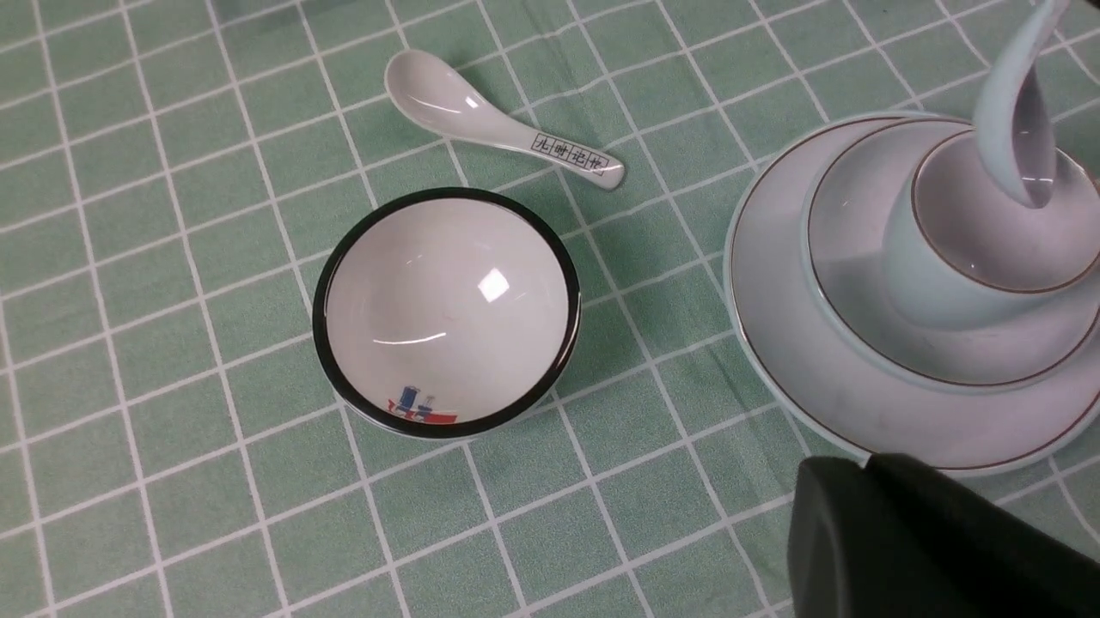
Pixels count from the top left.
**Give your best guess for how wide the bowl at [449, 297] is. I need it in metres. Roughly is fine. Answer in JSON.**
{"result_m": 0.11}

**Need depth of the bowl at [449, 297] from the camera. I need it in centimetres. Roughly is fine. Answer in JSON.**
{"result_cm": 36}

